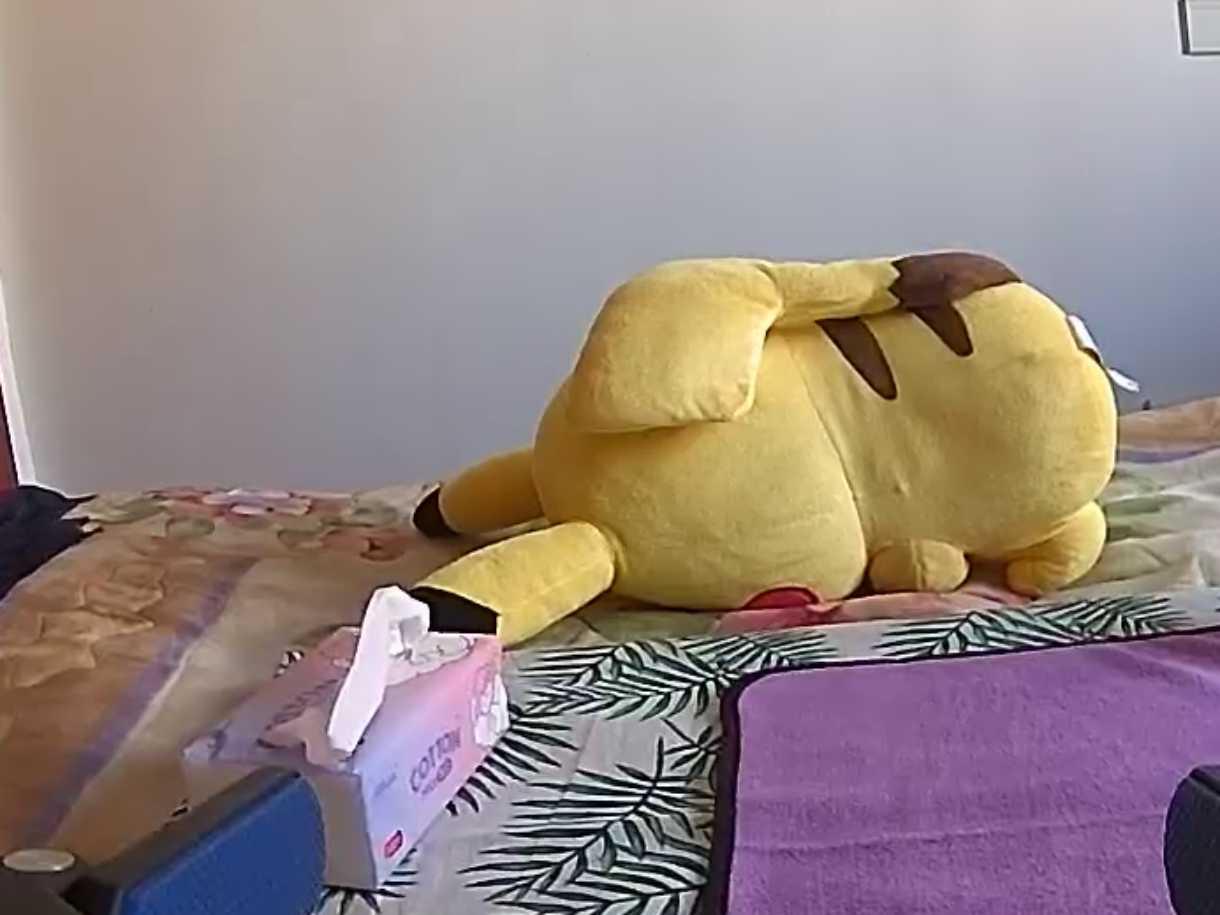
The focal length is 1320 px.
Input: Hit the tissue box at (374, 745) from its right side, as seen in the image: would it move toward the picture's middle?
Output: No.
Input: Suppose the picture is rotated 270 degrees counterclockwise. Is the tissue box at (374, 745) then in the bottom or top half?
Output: Top.
